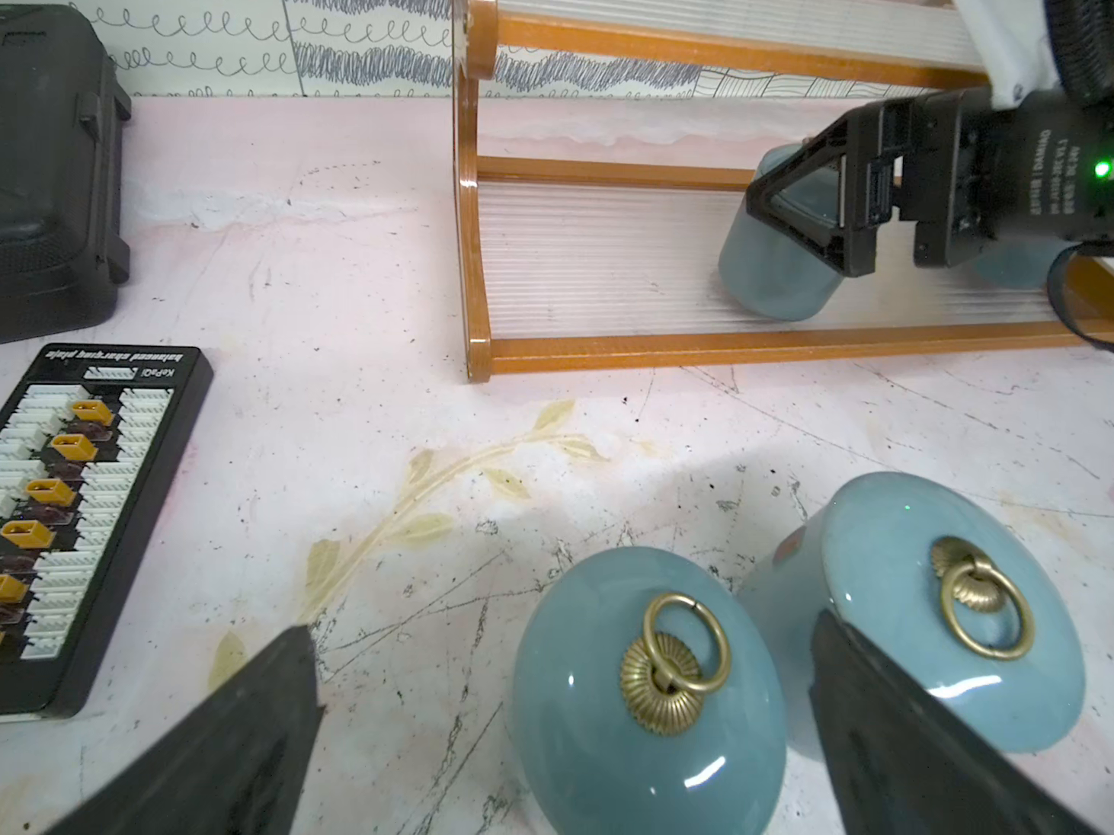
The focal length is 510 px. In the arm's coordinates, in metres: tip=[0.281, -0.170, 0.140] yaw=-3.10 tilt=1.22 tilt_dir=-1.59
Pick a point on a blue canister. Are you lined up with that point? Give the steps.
Blue canister: at (646, 722)
Going straight down, the gripper lands at: (541, 711)
Offset right in the image ≈ 0.025 m
Offset up in the image ≈ -0.003 m
Image right, in the arm's axes = (cos(yaw), sin(yaw)) = (cos(-3.10), sin(-3.10)) = (-0.999, -0.042)
Image up, in the arm's axes = (-sin(yaw), cos(yaw)) = (0.042, -0.999)
Move = offset right * image right + offset up * image up = 0.025 * (-0.999, -0.042) + (-0.003) * (0.042, -0.999) = (-0.025, 0.002) m
Target = tip + move = (0.281, -0.170) + (-0.025, 0.002) = (0.256, -0.168) m
Length of the move = sqrt((-0.025)^2 + 0.002^2) = 0.025 m
Lined up (within 0.02 m)? 0.025 >= 0.02, so no
